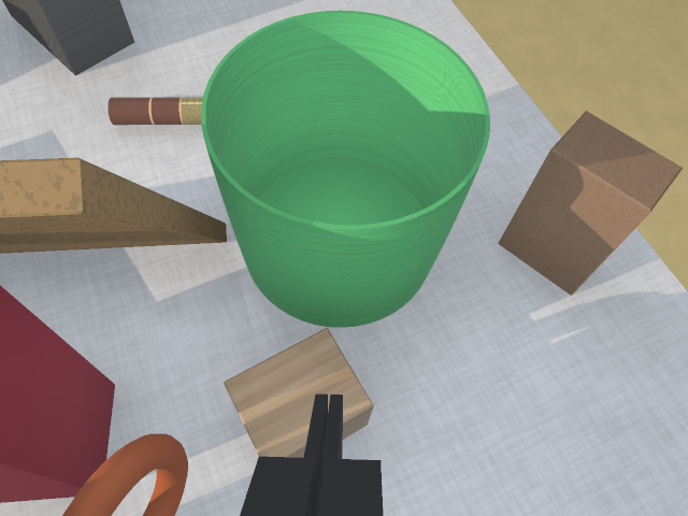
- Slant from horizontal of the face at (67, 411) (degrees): 90°
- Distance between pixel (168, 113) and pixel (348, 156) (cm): 9.8 centimeters
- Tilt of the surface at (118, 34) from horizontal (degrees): 90°
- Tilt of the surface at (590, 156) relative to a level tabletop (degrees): 0°
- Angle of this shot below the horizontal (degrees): 61°
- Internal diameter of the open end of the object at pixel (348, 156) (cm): 9.7 centimeters
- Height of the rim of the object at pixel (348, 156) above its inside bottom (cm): 8.8 centimeters
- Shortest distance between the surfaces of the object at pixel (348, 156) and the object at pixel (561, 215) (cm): 2.9 centimeters
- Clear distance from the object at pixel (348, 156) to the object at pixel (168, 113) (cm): 5.1 centimeters
